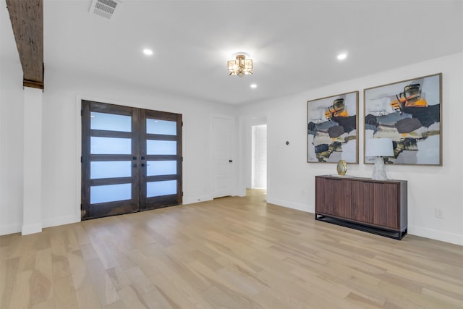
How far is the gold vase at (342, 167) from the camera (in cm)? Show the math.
Edge pixels: (341, 159), (341, 175)
Physical span ≈ 28.4 cm
Span in pixels = 175 − 159 = 16 px
Focal length ≈ 210 px
Depth = focal length × physical span / span in pixels = 210 × 28.4 / 16 = 372.8 cm
